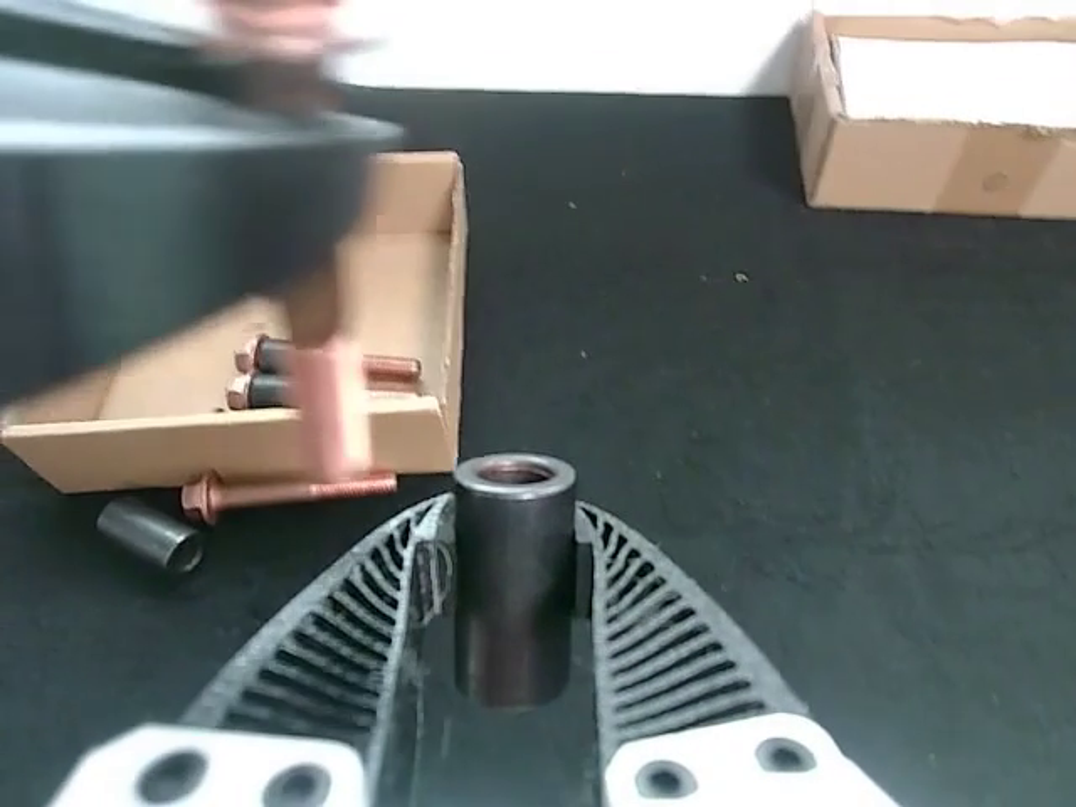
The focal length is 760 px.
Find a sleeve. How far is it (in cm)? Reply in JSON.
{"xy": [513, 580], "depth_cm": 12.2}
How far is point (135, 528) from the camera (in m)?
0.270
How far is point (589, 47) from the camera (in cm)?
45.2
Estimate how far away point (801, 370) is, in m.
0.324
